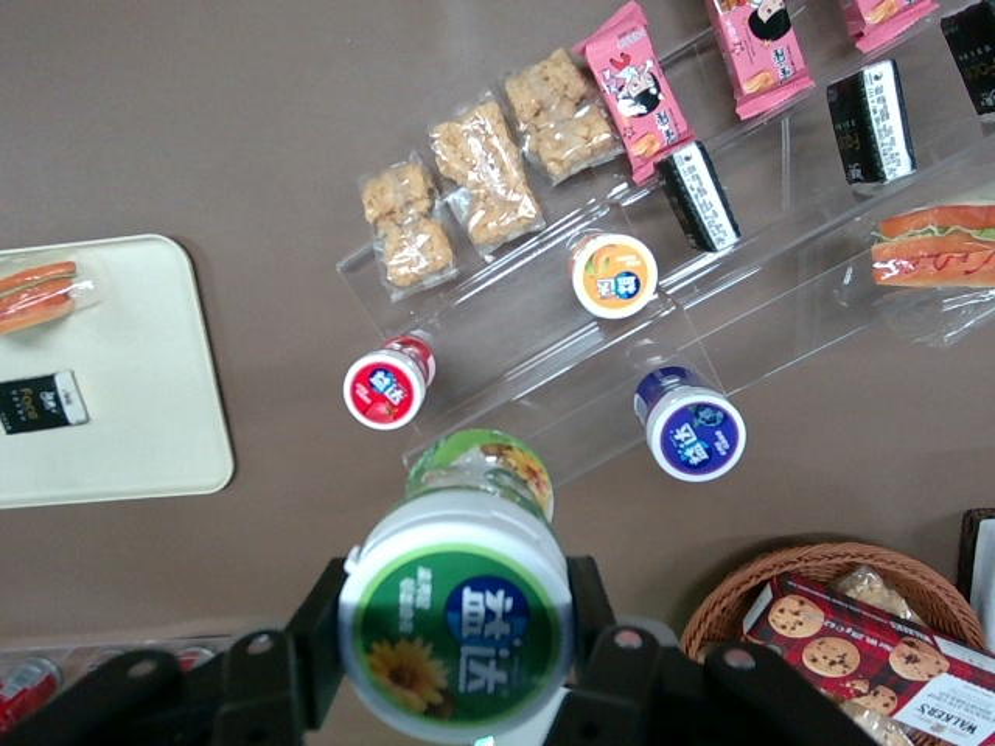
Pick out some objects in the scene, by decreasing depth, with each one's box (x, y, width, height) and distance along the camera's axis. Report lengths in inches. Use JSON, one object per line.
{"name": "clear plastic tray", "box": [0, 636, 230, 52], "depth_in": 27.0}
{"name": "red can", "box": [177, 647, 39, 26], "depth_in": 25.6}
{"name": "white tray", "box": [0, 235, 233, 273], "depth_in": 23.7}
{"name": "black snack package", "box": [0, 371, 89, 64], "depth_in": 23.2}
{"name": "clear plastic tray", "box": [339, 2, 650, 481], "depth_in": 22.7}
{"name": "brown wicker basket", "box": [681, 542, 305, 117], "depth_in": 22.2}
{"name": "red cookie box", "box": [743, 573, 252, 173], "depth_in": 20.9}
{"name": "pink snack package", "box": [574, 0, 119, 185], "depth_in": 18.0}
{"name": "pink snack package", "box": [706, 0, 109, 120], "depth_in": 17.7}
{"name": "black snack package", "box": [656, 141, 84, 111], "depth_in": 15.8}
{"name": "black snack package", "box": [827, 59, 89, 124], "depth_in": 15.3}
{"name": "wrapped sandwich", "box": [872, 204, 123, 84], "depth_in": 14.0}

